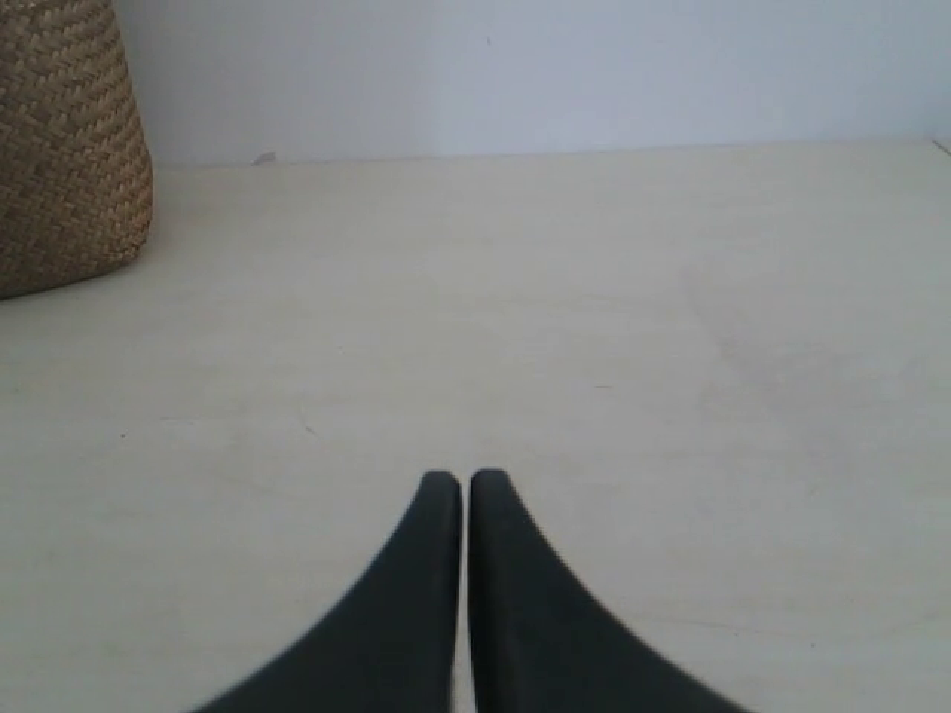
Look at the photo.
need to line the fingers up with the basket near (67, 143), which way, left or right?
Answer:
Left
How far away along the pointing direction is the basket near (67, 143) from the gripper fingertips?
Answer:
14.7in
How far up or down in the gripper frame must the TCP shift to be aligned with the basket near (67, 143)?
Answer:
Up by 0.7in
